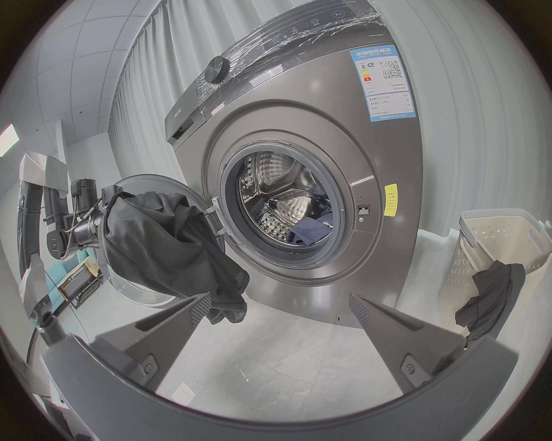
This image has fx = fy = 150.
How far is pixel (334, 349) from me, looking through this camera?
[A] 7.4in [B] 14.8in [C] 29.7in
B

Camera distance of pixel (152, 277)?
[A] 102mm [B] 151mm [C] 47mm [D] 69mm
B

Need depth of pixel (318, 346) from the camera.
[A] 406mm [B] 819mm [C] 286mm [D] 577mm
A

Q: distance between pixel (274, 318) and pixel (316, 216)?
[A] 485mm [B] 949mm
A

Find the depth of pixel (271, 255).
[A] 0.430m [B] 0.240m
A

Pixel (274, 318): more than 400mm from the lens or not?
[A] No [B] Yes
B

